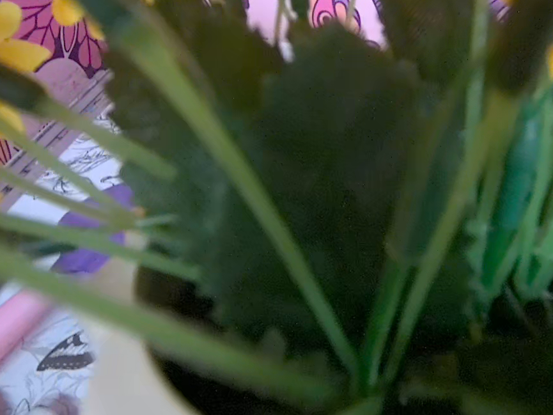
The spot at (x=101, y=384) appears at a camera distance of seven centimetres.
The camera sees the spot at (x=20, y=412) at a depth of twenty-eight centimetres.
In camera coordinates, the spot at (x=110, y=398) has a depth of seven centimetres.
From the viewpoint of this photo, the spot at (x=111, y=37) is six centimetres away.
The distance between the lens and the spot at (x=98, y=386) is seven centimetres.
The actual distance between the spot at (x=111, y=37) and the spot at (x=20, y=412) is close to twenty-eight centimetres.
